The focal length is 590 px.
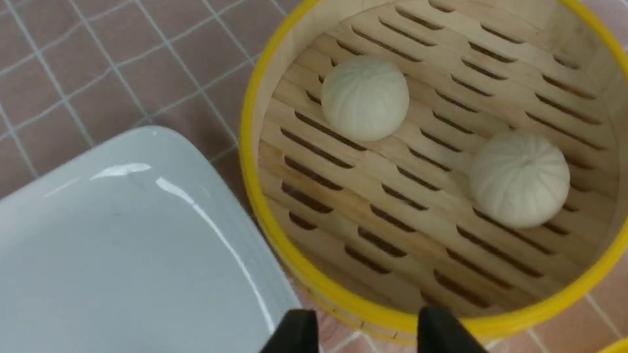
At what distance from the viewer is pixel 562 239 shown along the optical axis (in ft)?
1.07

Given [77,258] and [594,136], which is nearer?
[594,136]

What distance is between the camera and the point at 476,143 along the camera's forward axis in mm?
377

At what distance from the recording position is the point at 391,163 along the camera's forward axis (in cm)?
37.3

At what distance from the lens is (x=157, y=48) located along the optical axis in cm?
45.9

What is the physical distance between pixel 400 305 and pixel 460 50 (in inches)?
7.15

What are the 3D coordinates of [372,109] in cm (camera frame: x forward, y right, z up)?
(35.6, 3.5, 4.0)

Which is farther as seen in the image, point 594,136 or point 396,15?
point 396,15

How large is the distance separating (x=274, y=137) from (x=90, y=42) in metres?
0.18

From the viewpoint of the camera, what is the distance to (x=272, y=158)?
374mm

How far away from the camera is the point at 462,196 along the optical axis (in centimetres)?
35.8

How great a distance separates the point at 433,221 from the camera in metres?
0.35

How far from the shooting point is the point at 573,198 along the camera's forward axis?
13.35 inches

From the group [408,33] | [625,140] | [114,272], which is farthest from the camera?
[408,33]

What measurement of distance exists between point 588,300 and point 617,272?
0.088ft

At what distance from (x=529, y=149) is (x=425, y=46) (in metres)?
0.11

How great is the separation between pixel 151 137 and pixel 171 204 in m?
0.05

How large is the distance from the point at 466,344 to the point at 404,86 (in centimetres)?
28.7

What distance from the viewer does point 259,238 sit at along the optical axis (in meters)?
0.36

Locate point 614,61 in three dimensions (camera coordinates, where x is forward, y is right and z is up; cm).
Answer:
(34.8, 17.8, 6.8)

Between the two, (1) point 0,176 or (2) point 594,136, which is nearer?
(2) point 594,136

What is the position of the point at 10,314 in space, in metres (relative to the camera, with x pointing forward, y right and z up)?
(0.374, -0.186, -0.085)

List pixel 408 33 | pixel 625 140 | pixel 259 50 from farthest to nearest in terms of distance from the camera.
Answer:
pixel 259 50
pixel 408 33
pixel 625 140
